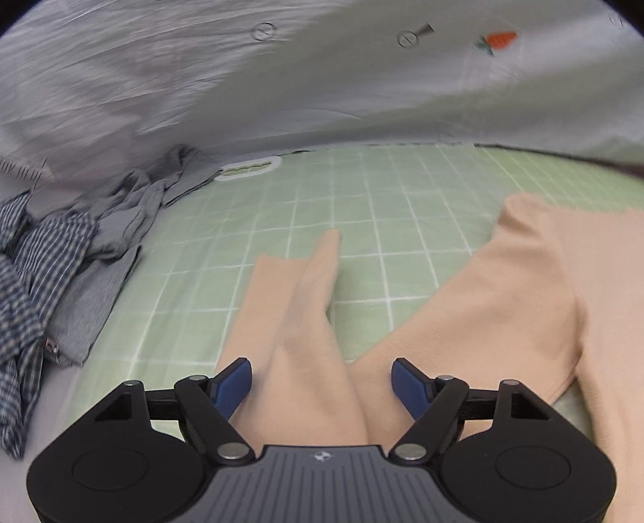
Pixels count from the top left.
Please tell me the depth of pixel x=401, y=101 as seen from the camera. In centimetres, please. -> 33.5 cm
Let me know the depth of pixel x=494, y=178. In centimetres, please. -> 30.1 cm
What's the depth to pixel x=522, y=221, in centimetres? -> 19.7 cm
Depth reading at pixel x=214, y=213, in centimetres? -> 31.4 cm
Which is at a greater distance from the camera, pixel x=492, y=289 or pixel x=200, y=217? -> pixel x=200, y=217
